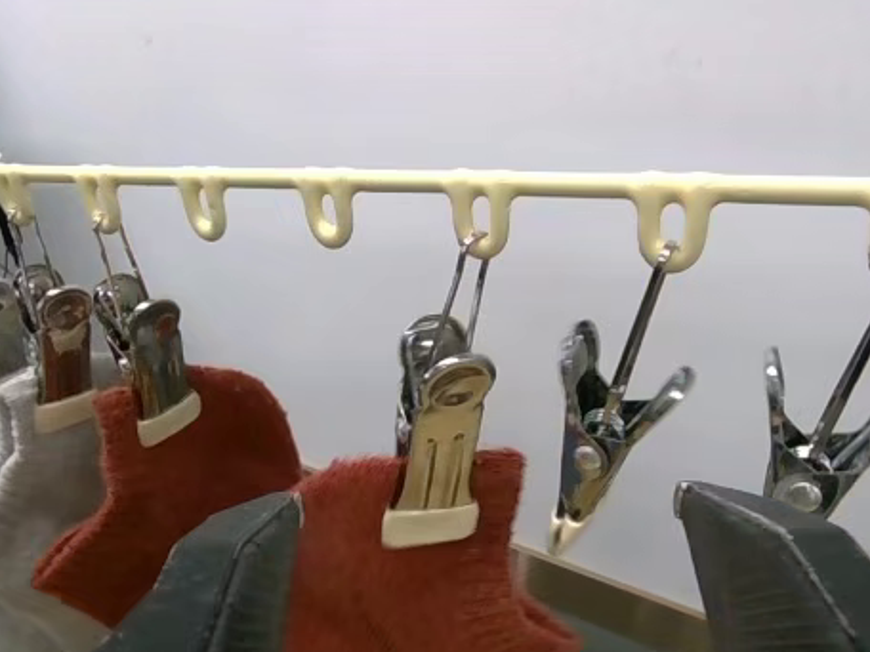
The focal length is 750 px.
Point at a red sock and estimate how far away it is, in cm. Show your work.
Position in the image: (233, 456)
Endpoints: (39, 563), (264, 386)
Size in pixels = √((264 - 39)² + (563 - 386)²) = 286 px
True size ≈ 8.5 cm
Depth = focal length × true size / size in pixels = 750 × 8.5 / 286 = 22.3 cm
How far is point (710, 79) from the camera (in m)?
0.73
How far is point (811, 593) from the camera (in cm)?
7.1
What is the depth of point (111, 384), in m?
0.24
